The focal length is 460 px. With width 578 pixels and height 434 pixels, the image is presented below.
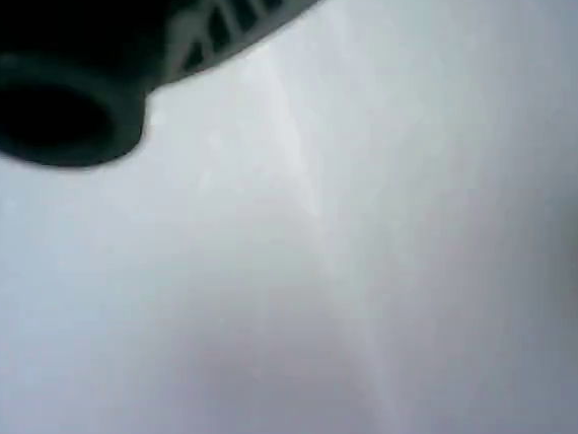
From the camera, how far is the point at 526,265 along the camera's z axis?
0.21 m

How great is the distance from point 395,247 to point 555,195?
0.243 ft

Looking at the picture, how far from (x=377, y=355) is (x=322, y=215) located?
0.250 feet

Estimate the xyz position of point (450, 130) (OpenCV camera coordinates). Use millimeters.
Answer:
(72, -39, 204)

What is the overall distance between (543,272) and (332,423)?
128 mm

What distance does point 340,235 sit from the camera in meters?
0.22

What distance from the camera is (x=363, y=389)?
0.23 meters

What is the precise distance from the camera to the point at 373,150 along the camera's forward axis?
209 mm

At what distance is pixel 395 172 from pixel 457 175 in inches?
1.09

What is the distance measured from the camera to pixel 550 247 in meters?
0.21

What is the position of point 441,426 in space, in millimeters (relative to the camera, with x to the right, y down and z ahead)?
(77, 106, 235)

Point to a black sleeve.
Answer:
[53,115]

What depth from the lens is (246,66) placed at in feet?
0.67

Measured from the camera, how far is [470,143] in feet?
0.67

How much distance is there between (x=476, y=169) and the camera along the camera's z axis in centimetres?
20.7
